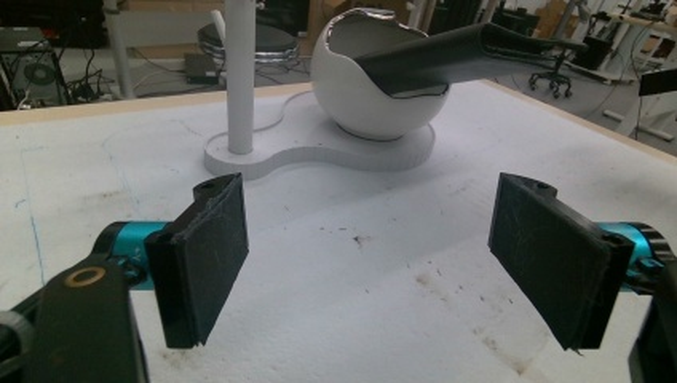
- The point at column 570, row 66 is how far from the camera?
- 3.48 m
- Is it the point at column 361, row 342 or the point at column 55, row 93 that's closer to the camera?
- the point at column 361, row 342
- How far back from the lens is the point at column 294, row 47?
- 1.12 m
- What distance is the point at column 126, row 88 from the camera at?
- 1.60 m
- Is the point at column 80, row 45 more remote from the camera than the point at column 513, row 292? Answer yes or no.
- yes
